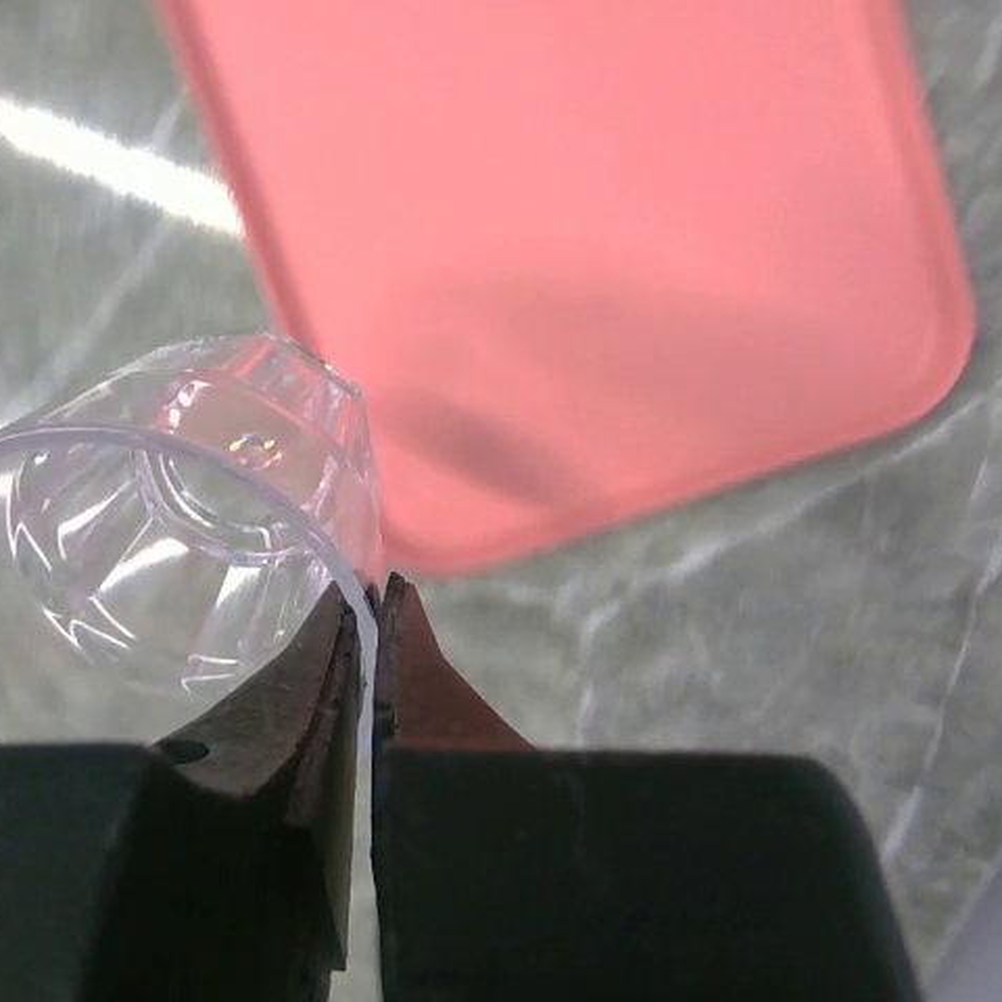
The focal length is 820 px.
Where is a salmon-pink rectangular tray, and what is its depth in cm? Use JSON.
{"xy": [625, 259], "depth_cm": 28.3}
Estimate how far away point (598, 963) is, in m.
0.029
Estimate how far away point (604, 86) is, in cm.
27.4
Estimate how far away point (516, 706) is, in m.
0.319
